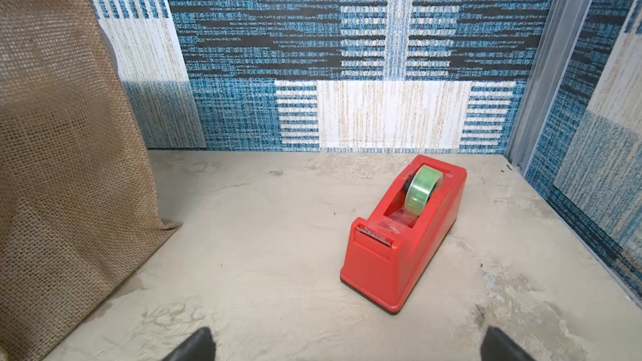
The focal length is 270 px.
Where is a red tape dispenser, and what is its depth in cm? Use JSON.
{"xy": [394, 242], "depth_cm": 20.4}
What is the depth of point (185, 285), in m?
0.255
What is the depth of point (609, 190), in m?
0.328
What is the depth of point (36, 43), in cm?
18.9
